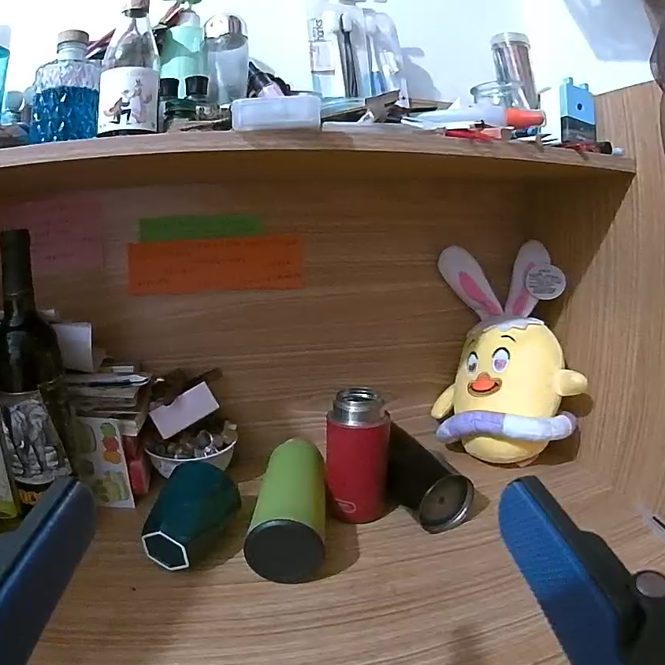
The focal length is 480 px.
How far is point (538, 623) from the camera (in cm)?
28.8
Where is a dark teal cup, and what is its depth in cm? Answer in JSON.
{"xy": [191, 516], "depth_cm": 38.3}
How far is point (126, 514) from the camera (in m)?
0.471
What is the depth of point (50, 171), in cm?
35.0
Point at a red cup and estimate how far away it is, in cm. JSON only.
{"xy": [358, 457], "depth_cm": 43.4}
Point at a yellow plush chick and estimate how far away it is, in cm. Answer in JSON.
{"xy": [507, 394], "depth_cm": 50.8}
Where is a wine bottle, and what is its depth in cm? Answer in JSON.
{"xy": [26, 378], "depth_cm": 36.2}
